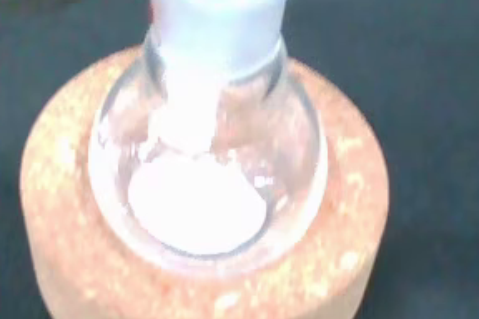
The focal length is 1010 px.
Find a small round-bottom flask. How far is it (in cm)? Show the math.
Pixel: (208, 155)
Edges: (115, 84), (319, 118)
Apparent size = sqrt((319 - 115)**2 + (118 - 84)**2) = 207 px
True size ~ 4.2 cm
Distance from the camera = focal length * true size / apparent size = 1010 * 4.2 / 207 = 20.5 cm
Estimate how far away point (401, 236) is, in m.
0.254
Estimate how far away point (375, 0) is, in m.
0.295
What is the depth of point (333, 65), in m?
0.280
